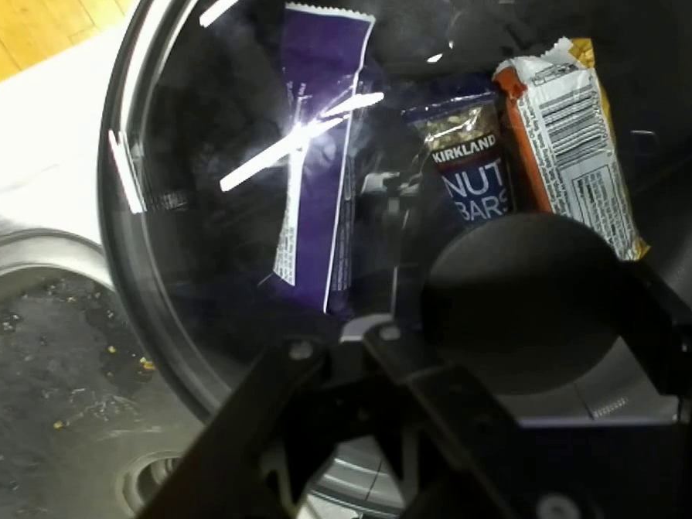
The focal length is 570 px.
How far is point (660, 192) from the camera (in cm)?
27.4
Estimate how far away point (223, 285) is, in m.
0.26
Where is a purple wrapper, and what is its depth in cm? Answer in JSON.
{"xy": [324, 32], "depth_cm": 23.6}
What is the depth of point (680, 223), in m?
0.28
